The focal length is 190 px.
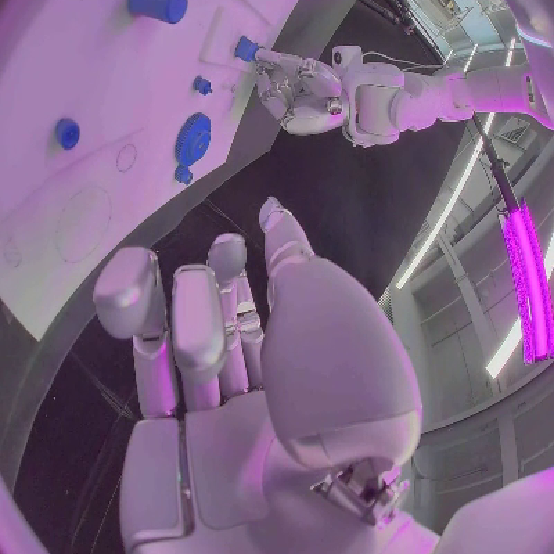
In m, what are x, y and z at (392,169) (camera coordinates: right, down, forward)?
(0.697, -0.523, 0.928)

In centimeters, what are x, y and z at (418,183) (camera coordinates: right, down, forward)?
(92.4, -49.3, 94.8)

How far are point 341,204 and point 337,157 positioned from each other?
223mm

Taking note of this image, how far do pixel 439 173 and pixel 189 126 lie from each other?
1.491 meters

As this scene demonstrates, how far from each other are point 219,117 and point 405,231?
1282 millimetres

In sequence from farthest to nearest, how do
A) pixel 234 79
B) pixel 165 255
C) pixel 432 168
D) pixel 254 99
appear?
pixel 432 168
pixel 165 255
pixel 254 99
pixel 234 79

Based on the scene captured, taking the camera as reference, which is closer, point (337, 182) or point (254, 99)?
point (254, 99)

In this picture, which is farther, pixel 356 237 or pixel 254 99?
pixel 356 237

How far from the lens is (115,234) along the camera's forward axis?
0.545ft

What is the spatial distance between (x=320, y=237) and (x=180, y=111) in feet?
3.360

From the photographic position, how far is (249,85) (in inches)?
10.17

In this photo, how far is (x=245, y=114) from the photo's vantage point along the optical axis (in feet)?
1.061

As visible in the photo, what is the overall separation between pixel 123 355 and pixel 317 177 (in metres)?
1.133

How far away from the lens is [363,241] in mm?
1123

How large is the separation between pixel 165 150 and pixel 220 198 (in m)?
0.752

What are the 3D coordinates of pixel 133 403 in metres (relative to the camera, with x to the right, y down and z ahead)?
(-0.515, 0.361, 0.492)

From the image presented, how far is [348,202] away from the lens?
3.365ft

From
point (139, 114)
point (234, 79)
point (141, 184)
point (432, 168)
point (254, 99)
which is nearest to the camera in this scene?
point (139, 114)

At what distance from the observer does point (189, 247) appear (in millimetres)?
753

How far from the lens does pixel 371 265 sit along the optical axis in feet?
3.920

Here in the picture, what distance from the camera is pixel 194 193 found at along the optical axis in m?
0.329

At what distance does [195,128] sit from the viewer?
19.1 cm
